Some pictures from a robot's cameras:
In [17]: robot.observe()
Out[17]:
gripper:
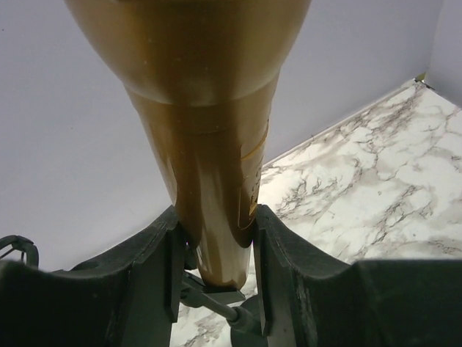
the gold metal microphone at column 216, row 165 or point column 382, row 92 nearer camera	The gold metal microphone at column 216, row 165.
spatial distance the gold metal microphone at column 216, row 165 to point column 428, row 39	64.4 cm.
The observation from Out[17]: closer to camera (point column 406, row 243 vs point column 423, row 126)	Point column 406, row 243.
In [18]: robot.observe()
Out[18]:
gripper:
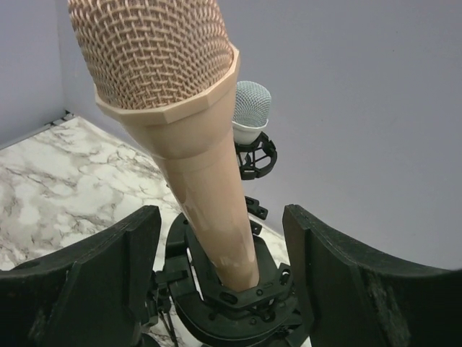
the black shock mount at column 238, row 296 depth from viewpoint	17.0 cm.
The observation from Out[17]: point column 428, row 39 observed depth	54.0 cm.
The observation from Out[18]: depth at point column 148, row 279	12.5 cm.
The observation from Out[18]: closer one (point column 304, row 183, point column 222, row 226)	Point column 222, row 226.
